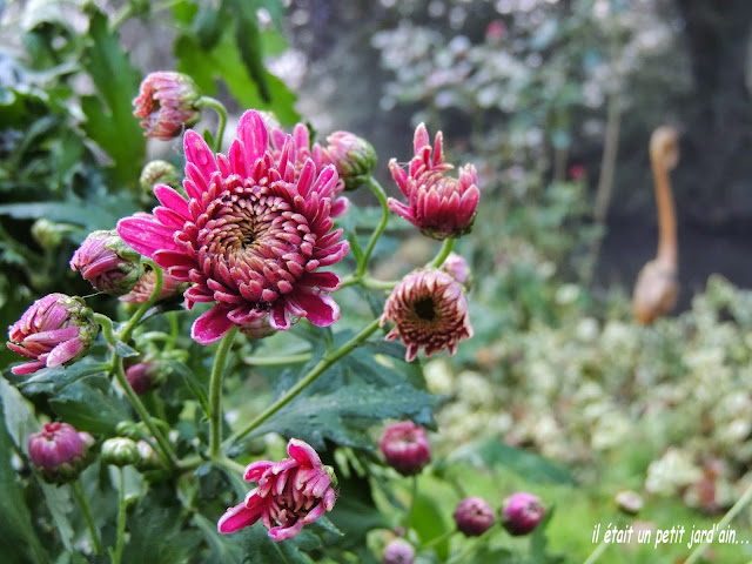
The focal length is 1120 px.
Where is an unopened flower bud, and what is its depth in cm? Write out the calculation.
Location: (52, 333)
Endpoints: (12, 369), (93, 311)
Apparent size = √((93 - 12)² + (369 - 311)²) = 100 px
Physical size ≈ 2.1 cm
Depth = focal length · physical size / apparent size = 1120 · 2.1 / 100 = 23.5 cm
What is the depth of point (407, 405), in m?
0.275
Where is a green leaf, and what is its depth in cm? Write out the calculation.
Location: (113, 100)
Endpoints: (96, 11), (128, 183)
Apparent size = √((128 - 96)² + (183 - 11)²) = 175 px
Physical size ≈ 6.0 cm
Depth = focal length · physical size / apparent size = 1120 · 6.0 / 175 = 38.4 cm
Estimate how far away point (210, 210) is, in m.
0.230
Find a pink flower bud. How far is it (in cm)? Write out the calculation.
Location: (284, 494)
Endpoints: (222, 532), (330, 467)
Apparent size = √((330 - 222)² + (532 - 467)²) = 126 px
Physical size ≈ 2.6 cm
Depth = focal length · physical size / apparent size = 1120 · 2.6 / 126 = 23.1 cm
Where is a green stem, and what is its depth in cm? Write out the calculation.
Location: (306, 381)
Endpoints: (225, 447), (378, 321)
Apparent size = √((378 - 225)² + (447 - 321)²) = 198 px
Physical size ≈ 4.9 cm
Depth = focal length · physical size / apparent size = 1120 · 4.9 / 198 = 27.7 cm
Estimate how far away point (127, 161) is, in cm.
38.0
